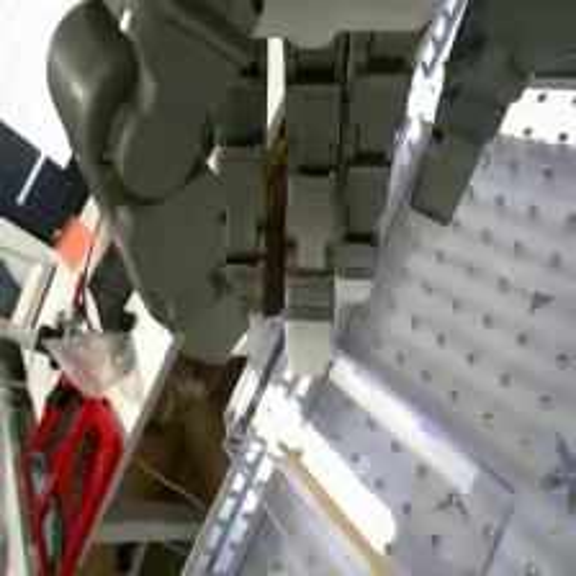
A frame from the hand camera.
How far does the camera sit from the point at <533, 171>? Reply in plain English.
From the lens, the point at <533, 171> is about 0.284 metres away.

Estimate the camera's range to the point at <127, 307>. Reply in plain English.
Along the camera's viewing axis, the point at <127, 307> is 0.720 metres out.

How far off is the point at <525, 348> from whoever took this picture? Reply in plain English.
The depth of the point at <525, 348> is 0.252 metres.

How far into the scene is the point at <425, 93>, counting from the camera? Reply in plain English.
Relative to the camera, the point at <425, 93> sits at a depth of 0.373 metres.

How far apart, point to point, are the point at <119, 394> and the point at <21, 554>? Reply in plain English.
Measured point to point, the point at <119, 394> and the point at <21, 554> are 0.310 metres apart.

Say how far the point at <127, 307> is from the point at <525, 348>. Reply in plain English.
The real-world distance between the point at <127, 307> and the point at <525, 348> is approximately 0.689 metres.

